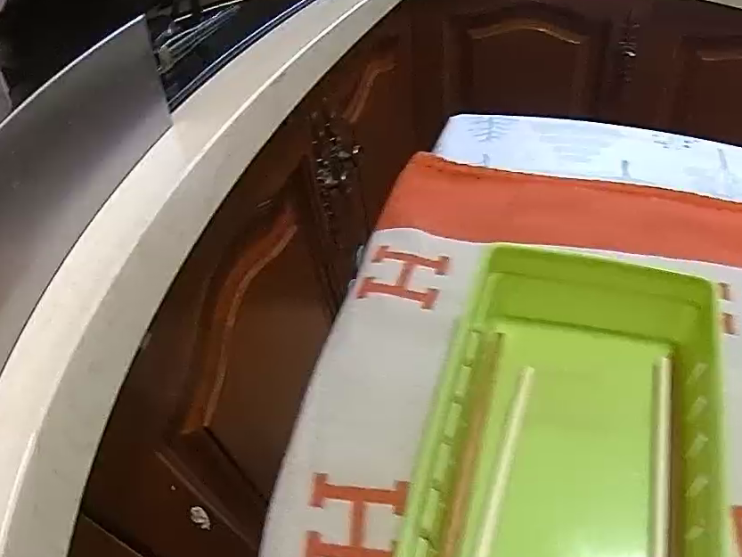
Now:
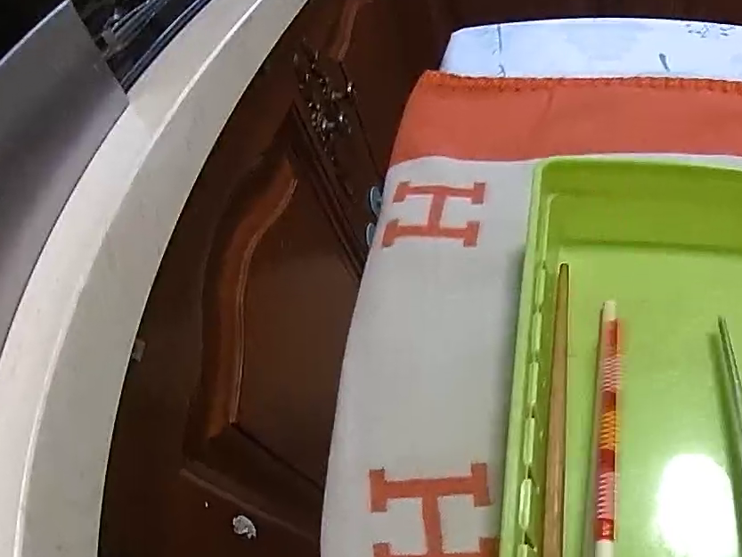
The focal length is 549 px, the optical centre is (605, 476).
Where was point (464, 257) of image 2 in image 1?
[420, 316]
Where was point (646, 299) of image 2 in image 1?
[560, 369]
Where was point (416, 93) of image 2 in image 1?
[407, 170]
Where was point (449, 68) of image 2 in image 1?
[440, 151]
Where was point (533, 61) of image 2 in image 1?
[512, 155]
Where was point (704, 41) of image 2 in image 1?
[665, 152]
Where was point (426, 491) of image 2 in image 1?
[357, 497]
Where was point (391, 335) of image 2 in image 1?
[351, 370]
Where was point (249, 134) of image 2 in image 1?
[264, 176]
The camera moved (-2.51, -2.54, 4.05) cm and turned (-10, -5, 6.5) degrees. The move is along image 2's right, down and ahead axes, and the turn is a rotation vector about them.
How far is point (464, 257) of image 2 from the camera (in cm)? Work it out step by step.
In image 1: (420, 316)
Lens distortion: too large to triangulate
Depth by eye ≈ 22.7 cm
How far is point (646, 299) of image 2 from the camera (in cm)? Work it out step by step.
In image 1: (560, 369)
Lens distortion: small
With the camera's turn undone = (560, 369) rotated by (10, 5, -6.5) degrees = (589, 269)
Parallax in x = 589 - 646 = -57 px
Pixels from centre = 589 - 605 = -16 px
Depth = (focal length × move right - pixels from centre × move ahead) / parallax = (549 × (-2.51) - (-16) × 4.05) / (-57) = (-1377.99 - (-64.8)) / (-57) = -1313.19 / (-57) = 23.0 cm
